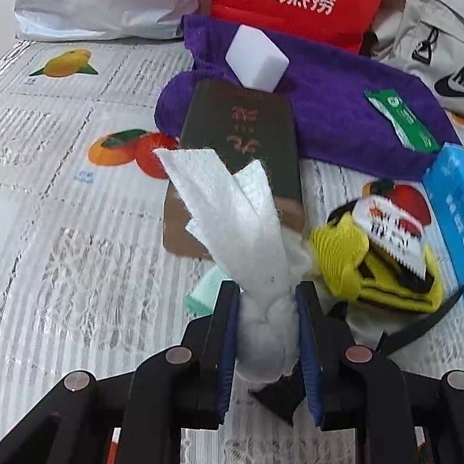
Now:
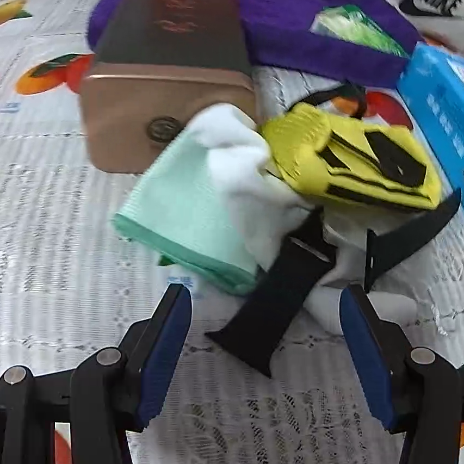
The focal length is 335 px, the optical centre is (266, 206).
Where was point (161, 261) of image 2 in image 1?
hidden
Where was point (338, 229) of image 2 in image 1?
[358, 324]
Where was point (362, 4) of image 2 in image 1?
[400, 87]
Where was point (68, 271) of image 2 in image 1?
[146, 336]
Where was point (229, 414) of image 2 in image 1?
[258, 448]
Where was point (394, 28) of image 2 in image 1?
[426, 114]
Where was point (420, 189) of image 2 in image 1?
[426, 295]
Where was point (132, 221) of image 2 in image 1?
[200, 303]
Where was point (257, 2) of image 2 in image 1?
[305, 82]
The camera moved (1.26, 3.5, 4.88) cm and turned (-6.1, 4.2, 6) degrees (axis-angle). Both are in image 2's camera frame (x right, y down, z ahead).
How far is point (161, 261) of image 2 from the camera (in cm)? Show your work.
Match in image 1: hidden, so can't triangulate
Depth by eye ≈ 14.5 cm
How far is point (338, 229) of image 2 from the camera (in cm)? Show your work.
Match in image 1: (358, 324)
Lens distortion: too large to triangulate
Depth by eye ≈ 15.0 cm
